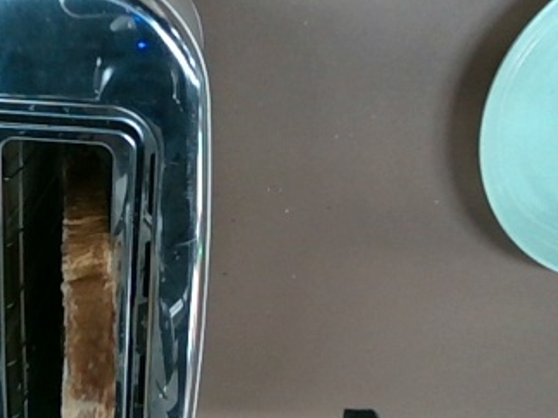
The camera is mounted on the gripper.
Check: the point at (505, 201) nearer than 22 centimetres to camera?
no
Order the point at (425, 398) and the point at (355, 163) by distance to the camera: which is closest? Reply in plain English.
Comparing the point at (425, 398) with the point at (355, 163), the nearer to the camera is the point at (355, 163).
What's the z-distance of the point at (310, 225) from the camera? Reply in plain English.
From where the picture was taken, the point at (310, 225) is about 42.7 centimetres away.
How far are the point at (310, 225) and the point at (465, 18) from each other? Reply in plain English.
The point at (465, 18) lies at a distance from the point at (310, 225) of about 15.2 centimetres.
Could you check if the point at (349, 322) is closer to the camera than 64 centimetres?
yes
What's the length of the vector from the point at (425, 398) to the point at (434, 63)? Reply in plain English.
The vector from the point at (425, 398) to the point at (434, 63) has a length of 23.2 centimetres.
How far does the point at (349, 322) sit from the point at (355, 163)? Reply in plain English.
Measured point to point, the point at (355, 163) and the point at (349, 322) are 11.0 centimetres apart.
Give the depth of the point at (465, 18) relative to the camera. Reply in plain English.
The camera sees the point at (465, 18) at a depth of 39.4 centimetres.
